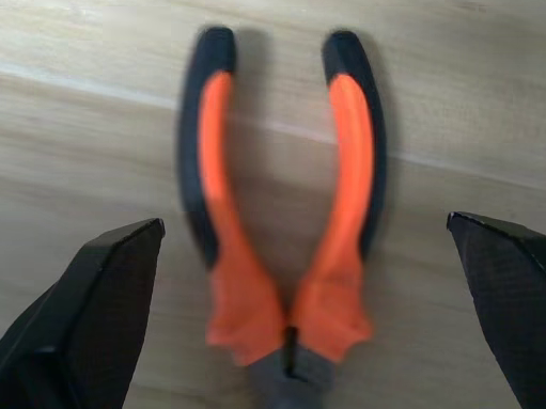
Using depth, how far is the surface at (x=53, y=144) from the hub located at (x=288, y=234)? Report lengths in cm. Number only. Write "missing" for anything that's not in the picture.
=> missing
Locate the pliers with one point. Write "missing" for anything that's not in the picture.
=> (x=336, y=261)
